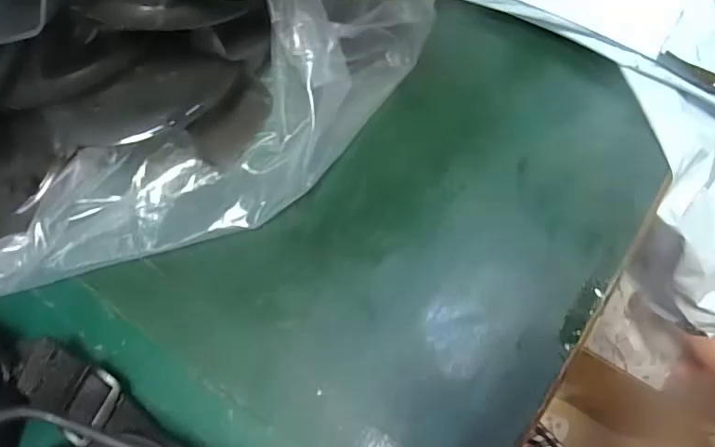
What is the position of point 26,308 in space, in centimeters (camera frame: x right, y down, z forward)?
(-15.2, 3.0, 22.7)

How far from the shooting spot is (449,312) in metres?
0.207

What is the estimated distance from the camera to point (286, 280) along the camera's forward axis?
22.0cm

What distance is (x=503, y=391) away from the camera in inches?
7.70

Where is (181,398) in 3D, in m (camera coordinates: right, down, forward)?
(-0.070, 0.065, 0.208)

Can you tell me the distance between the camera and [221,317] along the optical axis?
21.8 cm

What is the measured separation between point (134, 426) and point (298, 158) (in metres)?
0.120

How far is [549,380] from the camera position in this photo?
0.196 m

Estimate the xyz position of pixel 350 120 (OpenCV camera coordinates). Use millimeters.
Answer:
(-3, -42, 232)

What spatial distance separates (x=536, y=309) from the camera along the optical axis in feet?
0.669

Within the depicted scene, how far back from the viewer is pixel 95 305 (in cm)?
22.7

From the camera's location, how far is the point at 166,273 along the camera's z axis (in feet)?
0.746

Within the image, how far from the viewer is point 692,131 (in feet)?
0.727

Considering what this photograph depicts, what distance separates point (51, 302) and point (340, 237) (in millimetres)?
133
